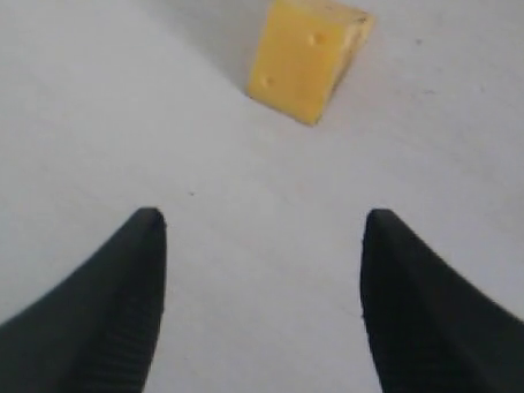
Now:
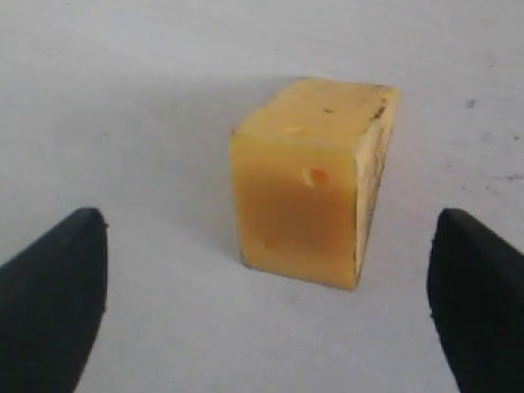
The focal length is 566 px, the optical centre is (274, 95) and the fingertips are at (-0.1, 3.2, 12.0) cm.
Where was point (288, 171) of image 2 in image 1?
[301, 31]
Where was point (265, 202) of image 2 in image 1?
[278, 50]
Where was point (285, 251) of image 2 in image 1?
[277, 89]
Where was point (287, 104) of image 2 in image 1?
out of view
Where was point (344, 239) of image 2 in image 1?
[320, 86]
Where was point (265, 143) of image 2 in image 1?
[292, 8]
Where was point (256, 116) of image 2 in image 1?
out of view
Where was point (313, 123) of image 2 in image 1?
[320, 10]
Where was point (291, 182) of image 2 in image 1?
[300, 40]
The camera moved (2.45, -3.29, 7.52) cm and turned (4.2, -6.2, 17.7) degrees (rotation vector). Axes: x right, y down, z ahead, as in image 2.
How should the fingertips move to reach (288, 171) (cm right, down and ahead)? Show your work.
In image 1: (301, 31)
Lens distortion: small
Corrected for the turn = (301, 31) rotated by (-4.2, 6.2, -17.7) degrees = (347, 57)
Parallax in y = 57 - 171 = -114 px
Pixels from centre = 57 - 95 = -38 px
Depth = (focal length * move down - pixels from centre * move ahead) / parallax = (566 * (-3.29) - (-38) * 7.52) / (-114) = (-1862.14 - (-285.76)) / (-114) = -1576.38 / (-114) = 13.8 cm
Right of the camera = (x - centre x) * depth / focal length = (288 - 274) * 13.8 / 566 = 0.3 cm
Down from the camera = (y - centre y) * depth / focal length = (171 - 95) * 13.8 / 566 = 1.9 cm
From the fingertips = (right, down, depth) - fingertips = (0.3, 1.9, 13.8) - (-0.1, 3.2, 12.0) = (0.4, -1.3, 1.8) cm
Between the fingers? no
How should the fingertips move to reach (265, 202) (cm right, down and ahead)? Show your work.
In image 1: (278, 50)
Lens distortion: small
Corrected for the turn = (278, 50) rotated by (-4.2, 6.2, -17.7) degrees = (331, 82)
Parallax in y = 82 - 202 = -120 px
Pixels from centre = 82 - 95 = -13 px
Depth = (focal length * move down - pixels from centre * move ahead) / parallax = (566 * (-3.29) - (-13) * 7.52) / (-120) = (-1862.14 - (-97.76)) / (-120) = -1764.38 / (-120) = 14.7 cm
Right of the camera = (x - centre x) * depth / focal length = (265 - 274) * 14.7 / 566 = -0.2 cm
Down from the camera = (y - centre y) * depth / focal length = (202 - 95) * 14.7 / 566 = 2.8 cm
From the fingertips = (right, down, depth) - fingertips = (-0.2, 2.8, 14.7) - (-0.1, 3.2, 12.0) = (-0.1, -0.4, 2.7) cm
Between the fingers? no
